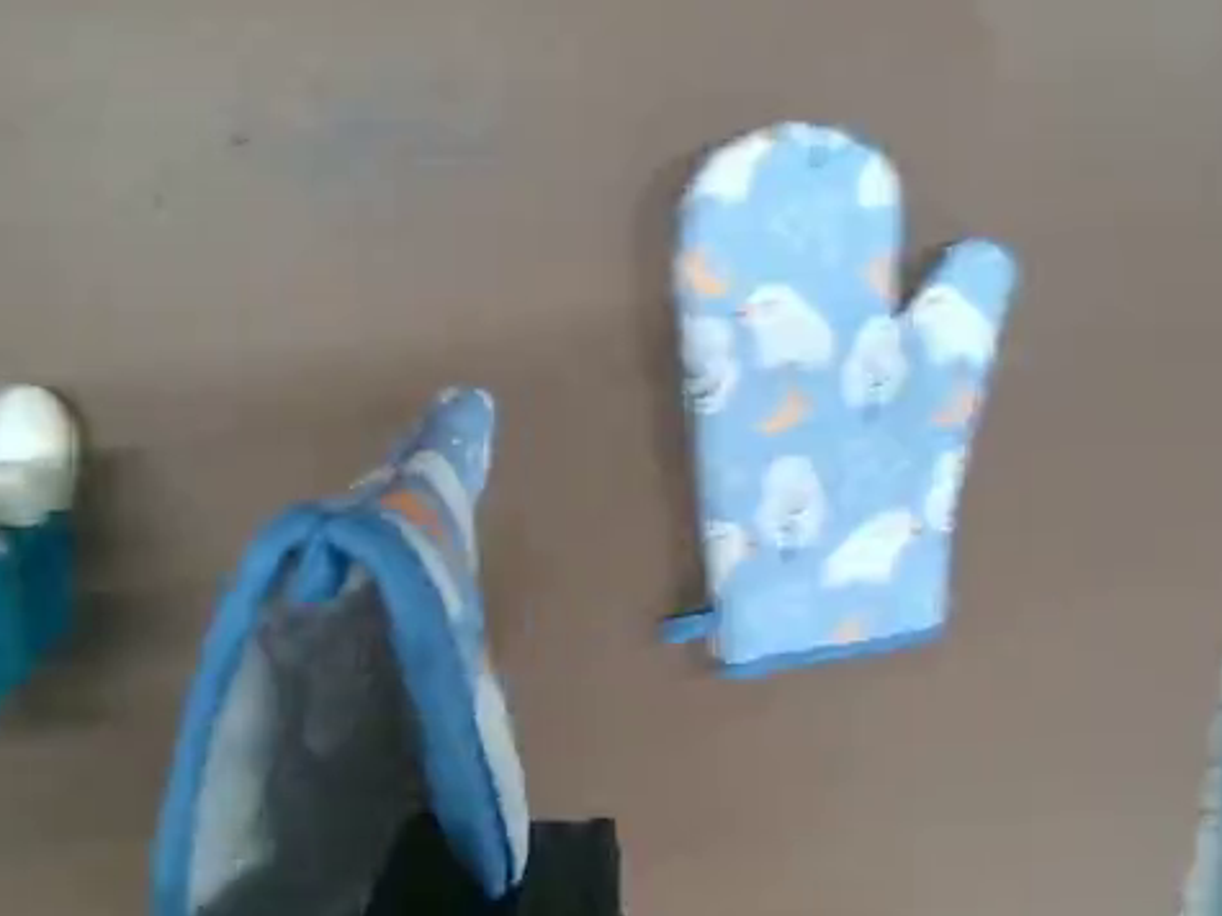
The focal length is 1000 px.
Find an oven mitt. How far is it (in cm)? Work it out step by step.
Location: (832, 402)
Opposite edges: (835, 657), (846, 137)
Apparent span = sqrt((846 - 835)**2 + (657 - 137)**2) = 520 px
True span ~ 25.3 cm
Depth = focal length * true span / apparent span = 1000 * 25.3 / 520 = 48.7 cm
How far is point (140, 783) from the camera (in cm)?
47.6
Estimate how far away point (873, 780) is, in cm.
58.1
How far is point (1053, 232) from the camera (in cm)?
49.7
